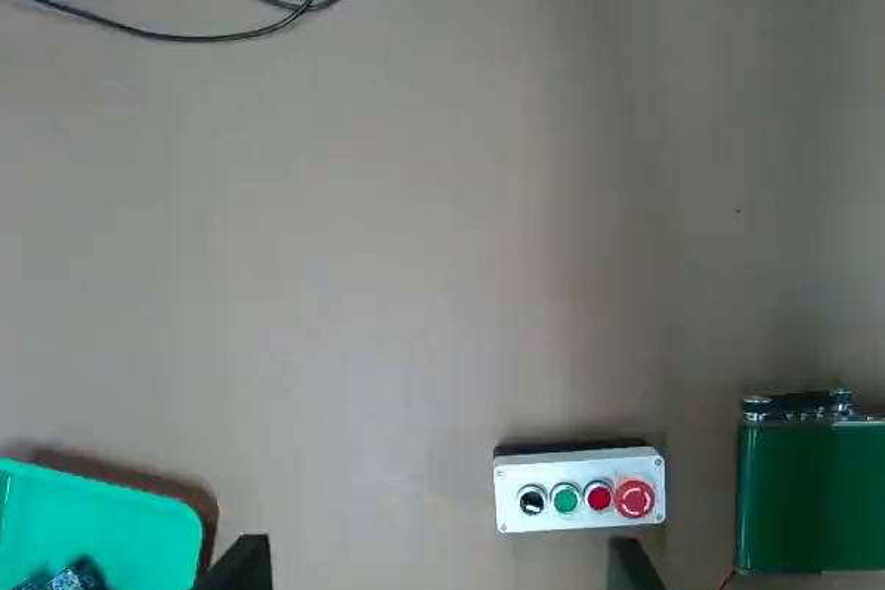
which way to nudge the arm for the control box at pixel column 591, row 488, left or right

My answer: right.

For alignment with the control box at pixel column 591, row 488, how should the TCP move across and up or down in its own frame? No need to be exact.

The gripper should go 12cm to the right and 13cm down.

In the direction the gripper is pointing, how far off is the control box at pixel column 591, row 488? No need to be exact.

39cm.

